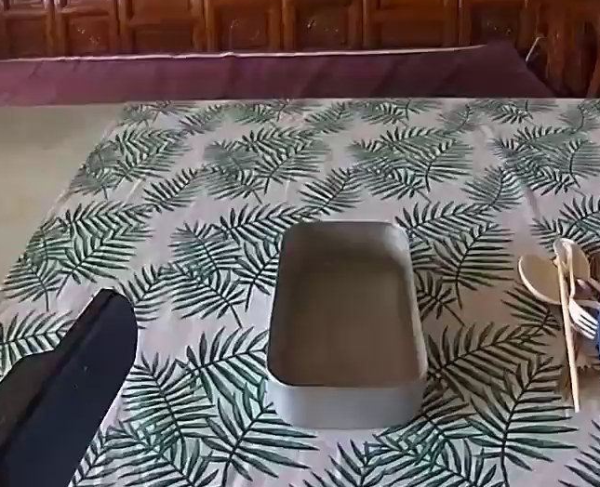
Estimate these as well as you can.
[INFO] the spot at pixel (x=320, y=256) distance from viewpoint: 58.0 cm
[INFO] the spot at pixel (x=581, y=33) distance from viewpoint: 102.0 cm
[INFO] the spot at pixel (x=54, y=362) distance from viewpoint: 9.3 cm
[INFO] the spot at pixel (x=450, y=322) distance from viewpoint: 51.6 cm
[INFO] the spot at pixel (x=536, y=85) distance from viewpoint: 120.9 cm
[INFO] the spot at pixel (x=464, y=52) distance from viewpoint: 139.2 cm
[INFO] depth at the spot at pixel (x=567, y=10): 107.5 cm
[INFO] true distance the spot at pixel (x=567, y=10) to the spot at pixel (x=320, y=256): 90.7 cm
